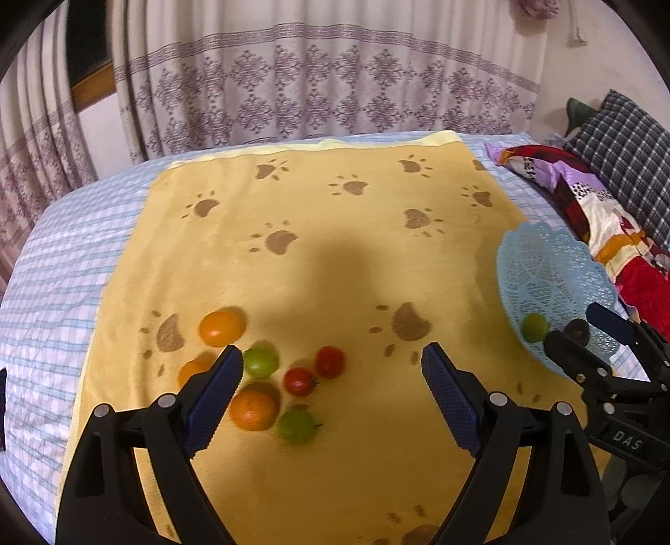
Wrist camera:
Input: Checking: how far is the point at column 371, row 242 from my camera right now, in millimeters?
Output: 320
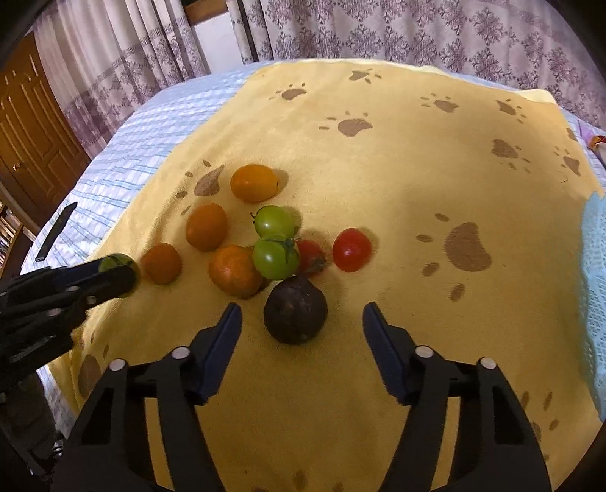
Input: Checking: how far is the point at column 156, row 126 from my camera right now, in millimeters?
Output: 410
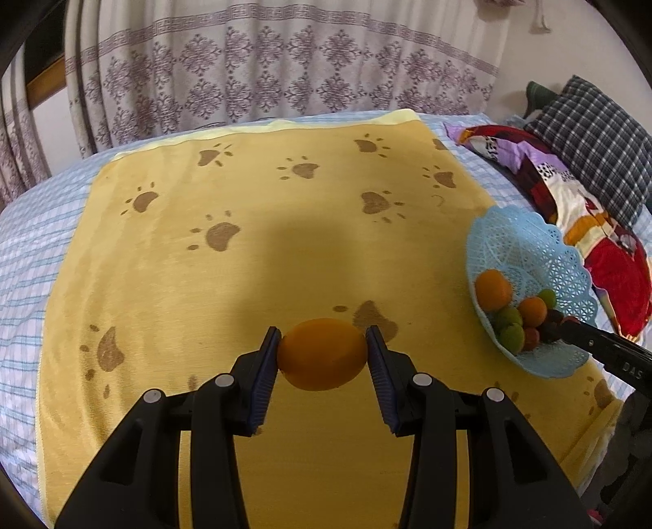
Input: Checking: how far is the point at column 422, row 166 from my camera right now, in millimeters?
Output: 379
